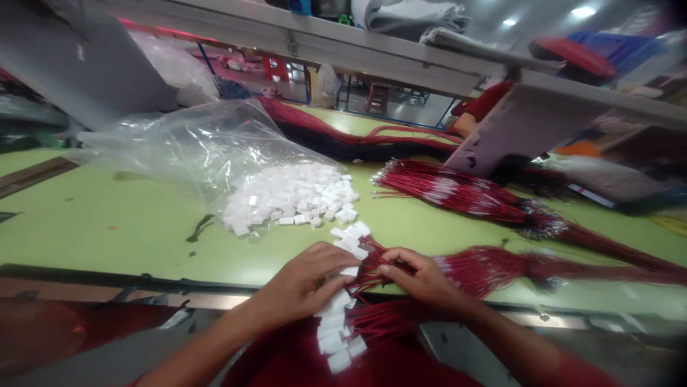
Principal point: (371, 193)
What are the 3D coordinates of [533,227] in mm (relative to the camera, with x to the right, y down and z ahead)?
(390, 108, 411)

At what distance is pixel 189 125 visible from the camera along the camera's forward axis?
304 mm

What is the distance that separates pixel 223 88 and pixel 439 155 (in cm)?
96.7

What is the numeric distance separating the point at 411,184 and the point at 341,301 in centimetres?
36.6

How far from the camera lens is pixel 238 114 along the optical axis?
0.380 meters

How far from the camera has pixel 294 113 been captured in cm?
72.9

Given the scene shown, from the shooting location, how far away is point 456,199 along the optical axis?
440 mm

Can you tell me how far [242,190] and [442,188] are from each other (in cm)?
47.4

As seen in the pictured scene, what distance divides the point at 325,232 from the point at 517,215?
45.5cm

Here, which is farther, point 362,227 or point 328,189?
point 328,189

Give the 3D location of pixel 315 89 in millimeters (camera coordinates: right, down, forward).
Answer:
(-583, -1437, 1773)

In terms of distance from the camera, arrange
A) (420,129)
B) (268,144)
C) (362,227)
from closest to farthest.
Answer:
(362,227)
(268,144)
(420,129)

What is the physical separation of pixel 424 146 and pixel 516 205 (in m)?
0.410

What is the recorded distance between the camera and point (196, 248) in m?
0.301

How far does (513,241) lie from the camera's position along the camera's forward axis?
1.433 feet

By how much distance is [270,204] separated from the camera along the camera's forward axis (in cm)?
35.3

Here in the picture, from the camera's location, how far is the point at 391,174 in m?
0.502

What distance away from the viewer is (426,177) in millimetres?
519

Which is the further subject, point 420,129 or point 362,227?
point 420,129

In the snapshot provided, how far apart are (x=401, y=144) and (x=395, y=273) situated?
1.926ft

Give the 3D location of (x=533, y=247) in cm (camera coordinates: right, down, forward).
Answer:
(41.4, 18.3, 43.7)

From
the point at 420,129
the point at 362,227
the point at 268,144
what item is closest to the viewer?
the point at 362,227
